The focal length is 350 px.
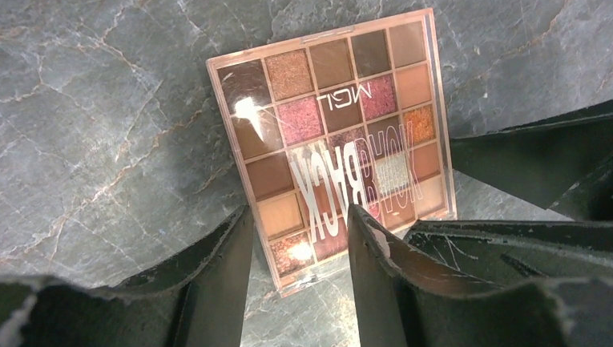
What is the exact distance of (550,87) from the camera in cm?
19.7

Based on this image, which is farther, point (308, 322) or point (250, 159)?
point (308, 322)

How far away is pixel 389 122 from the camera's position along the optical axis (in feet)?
0.546

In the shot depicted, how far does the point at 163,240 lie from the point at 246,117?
2.50 inches

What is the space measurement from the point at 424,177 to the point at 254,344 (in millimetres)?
122

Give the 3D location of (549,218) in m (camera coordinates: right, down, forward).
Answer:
(0.157, 0.029, 0.223)

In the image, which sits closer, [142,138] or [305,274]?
[142,138]

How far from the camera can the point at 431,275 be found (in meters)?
0.077

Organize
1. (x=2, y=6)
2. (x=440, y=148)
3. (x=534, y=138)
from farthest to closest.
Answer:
(x=440, y=148) > (x=534, y=138) > (x=2, y=6)

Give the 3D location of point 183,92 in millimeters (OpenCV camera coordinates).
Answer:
(-49, -32, 137)

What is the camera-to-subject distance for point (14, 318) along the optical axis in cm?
3.2

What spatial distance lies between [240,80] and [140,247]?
82mm

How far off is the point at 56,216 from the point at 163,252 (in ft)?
0.141

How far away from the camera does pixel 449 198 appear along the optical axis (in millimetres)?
190

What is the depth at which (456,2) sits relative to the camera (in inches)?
6.55

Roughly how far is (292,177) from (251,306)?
0.221 ft

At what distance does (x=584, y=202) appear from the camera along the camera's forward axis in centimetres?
15.8

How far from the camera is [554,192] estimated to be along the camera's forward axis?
163mm

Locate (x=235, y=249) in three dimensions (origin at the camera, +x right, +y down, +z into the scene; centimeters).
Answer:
(-2.1, 2.2, 10.1)

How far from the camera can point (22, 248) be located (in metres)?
0.132

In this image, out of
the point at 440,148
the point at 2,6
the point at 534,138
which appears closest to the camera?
the point at 2,6

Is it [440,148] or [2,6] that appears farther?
[440,148]
